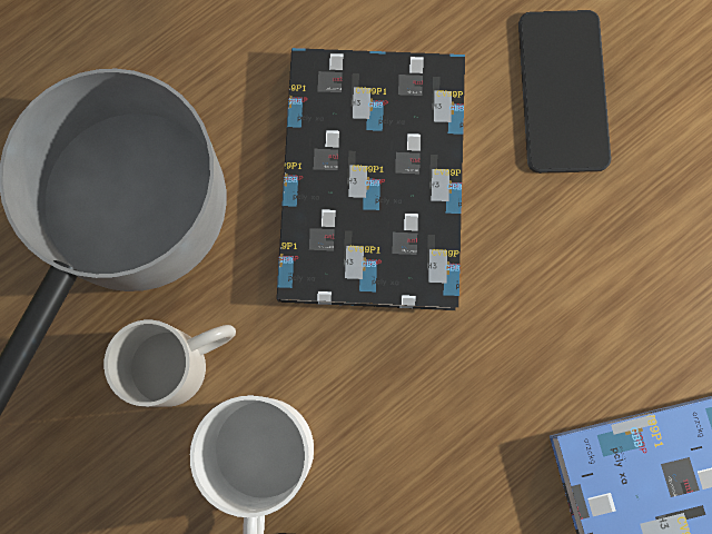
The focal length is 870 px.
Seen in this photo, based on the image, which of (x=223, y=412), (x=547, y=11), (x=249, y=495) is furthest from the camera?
(x=547, y=11)

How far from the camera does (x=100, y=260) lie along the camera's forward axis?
0.753m

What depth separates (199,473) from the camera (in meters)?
0.630

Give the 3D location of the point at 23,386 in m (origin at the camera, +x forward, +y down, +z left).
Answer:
(0.738, 0.103, 0.287)

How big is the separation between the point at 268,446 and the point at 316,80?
0.321 meters

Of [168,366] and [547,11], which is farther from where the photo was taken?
[547,11]

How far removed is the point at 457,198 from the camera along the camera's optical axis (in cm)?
74.8

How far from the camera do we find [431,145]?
75.6 centimetres

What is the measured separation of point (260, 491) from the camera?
2.373ft

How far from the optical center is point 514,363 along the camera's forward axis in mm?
749

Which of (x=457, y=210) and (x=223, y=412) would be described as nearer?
(x=223, y=412)

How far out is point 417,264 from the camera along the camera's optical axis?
738 mm

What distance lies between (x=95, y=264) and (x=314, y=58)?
0.265m

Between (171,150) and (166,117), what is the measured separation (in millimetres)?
31

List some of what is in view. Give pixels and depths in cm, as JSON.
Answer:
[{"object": "phone", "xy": [564, 91], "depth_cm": 78.1}, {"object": "mug", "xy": [159, 362], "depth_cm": 73.9}, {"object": "book", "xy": [373, 179], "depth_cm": 75.0}]

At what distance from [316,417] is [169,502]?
0.467 feet

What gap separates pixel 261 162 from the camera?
77.4 cm

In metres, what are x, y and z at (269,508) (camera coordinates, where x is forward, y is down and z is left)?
(0.614, 0.172, 0.061)
